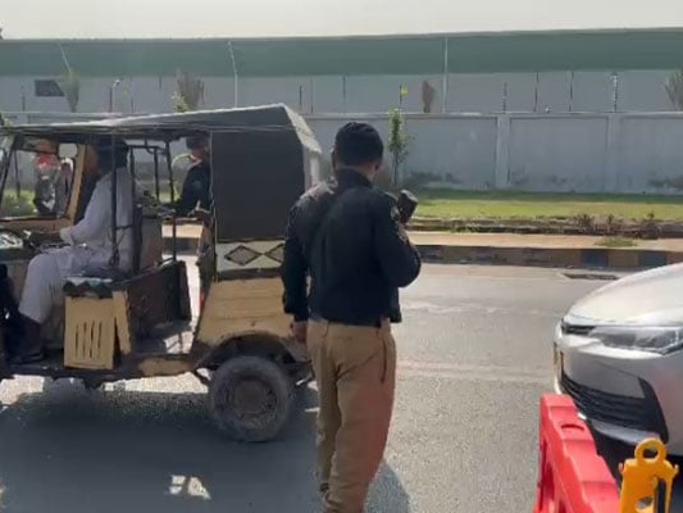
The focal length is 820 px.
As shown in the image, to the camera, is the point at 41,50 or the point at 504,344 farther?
the point at 41,50

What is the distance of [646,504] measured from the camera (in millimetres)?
2118

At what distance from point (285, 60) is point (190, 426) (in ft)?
103

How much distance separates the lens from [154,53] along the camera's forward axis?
35600 mm

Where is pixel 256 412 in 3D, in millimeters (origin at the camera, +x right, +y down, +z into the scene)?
(-503, 926, 4880)

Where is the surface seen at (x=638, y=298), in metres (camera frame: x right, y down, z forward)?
(1.60, 0.22, 4.50)

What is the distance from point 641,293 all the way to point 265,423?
7.36ft

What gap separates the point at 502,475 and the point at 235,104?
31490 mm

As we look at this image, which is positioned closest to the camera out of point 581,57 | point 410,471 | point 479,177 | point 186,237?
point 410,471

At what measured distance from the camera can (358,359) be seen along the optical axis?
339 cm

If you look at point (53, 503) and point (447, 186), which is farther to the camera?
point (447, 186)

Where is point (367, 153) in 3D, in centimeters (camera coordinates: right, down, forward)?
(11, -43, 341)

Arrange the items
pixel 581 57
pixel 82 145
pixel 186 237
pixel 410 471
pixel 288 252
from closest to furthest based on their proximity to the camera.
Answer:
pixel 288 252 < pixel 410 471 < pixel 82 145 < pixel 186 237 < pixel 581 57

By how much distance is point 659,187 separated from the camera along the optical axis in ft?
74.7

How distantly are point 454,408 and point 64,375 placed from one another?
8.29ft

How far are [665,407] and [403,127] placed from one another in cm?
1930

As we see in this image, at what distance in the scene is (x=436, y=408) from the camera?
5.54m

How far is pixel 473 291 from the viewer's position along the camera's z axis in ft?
32.3

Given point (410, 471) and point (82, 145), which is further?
point (82, 145)

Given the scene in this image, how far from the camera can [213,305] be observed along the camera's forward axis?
4.86m

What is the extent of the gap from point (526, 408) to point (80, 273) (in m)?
3.04

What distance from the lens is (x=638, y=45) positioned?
33.1 meters

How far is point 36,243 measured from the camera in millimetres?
5800
